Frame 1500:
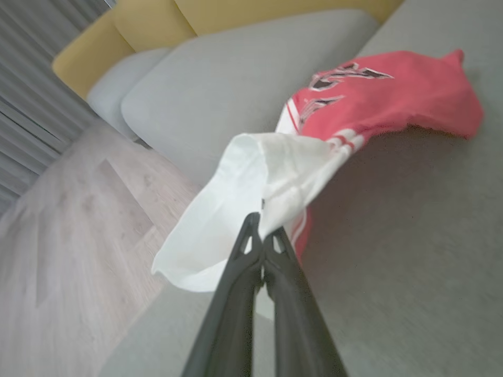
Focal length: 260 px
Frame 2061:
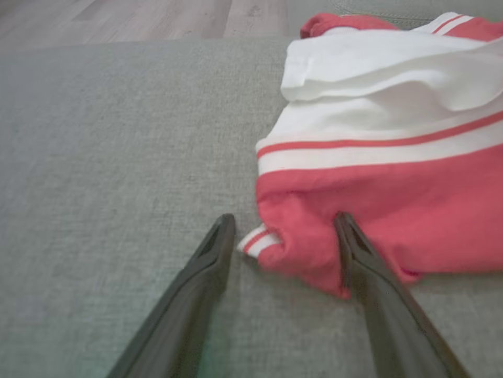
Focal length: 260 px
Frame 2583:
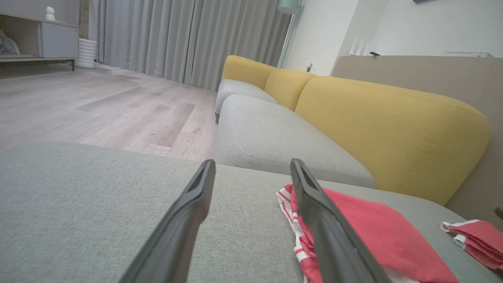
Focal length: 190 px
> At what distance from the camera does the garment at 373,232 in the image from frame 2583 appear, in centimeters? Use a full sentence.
The distance between the lens and the garment at 373,232 in the image from frame 2583 is 23.4 cm.
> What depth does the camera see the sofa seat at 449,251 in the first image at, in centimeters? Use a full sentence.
Along the camera's viewing axis, the sofa seat at 449,251 in the first image is 19.4 cm out.
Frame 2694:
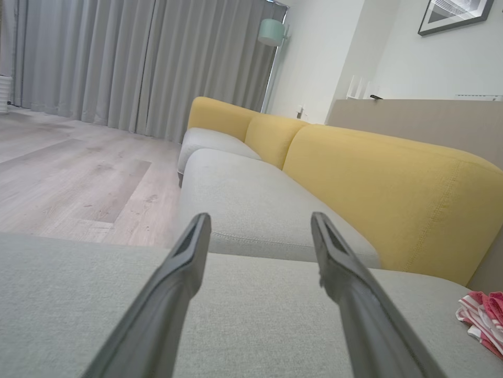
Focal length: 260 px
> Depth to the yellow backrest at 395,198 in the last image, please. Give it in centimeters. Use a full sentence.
The yellow backrest at 395,198 in the last image has a depth from the camera of 77.6 cm.
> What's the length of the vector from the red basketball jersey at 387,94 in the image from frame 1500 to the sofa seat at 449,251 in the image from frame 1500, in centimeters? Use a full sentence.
The distance of the red basketball jersey at 387,94 in the image from frame 1500 from the sofa seat at 449,251 in the image from frame 1500 is about 13.9 cm.
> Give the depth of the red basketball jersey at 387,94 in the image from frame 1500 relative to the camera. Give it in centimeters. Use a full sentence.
The camera sees the red basketball jersey at 387,94 in the image from frame 1500 at a depth of 21.3 cm.
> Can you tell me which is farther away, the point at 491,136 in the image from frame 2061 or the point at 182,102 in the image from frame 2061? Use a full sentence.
From the camera's viewpoint, the farther of the point at 491,136 in the image from frame 2061 and the point at 182,102 in the image from frame 2061 is the point at 182,102 in the image from frame 2061.
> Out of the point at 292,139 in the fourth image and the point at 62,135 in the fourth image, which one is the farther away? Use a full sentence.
Seen from the camera, of the point at 292,139 in the fourth image and the point at 62,135 in the fourth image the further one is the point at 62,135 in the fourth image.
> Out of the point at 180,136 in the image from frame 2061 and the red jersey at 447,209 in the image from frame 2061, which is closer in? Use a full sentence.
Out of the point at 180,136 in the image from frame 2061 and the red jersey at 447,209 in the image from frame 2061, closest to the camera is the red jersey at 447,209 in the image from frame 2061.
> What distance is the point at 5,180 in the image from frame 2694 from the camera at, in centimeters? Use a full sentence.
The point at 5,180 in the image from frame 2694 has a depth from the camera of 122.9 cm.
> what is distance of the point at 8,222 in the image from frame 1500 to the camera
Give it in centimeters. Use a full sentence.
Along the camera's viewing axis, the point at 8,222 in the image from frame 1500 is 245.8 cm out.
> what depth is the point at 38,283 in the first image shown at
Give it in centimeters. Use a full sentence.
The point at 38,283 in the first image shown is at a depth of 138.1 cm.
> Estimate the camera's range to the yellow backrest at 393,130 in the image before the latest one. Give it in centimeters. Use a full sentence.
The distance between the camera and the yellow backrest at 393,130 in the image before the latest one comes out to 71.9 cm.
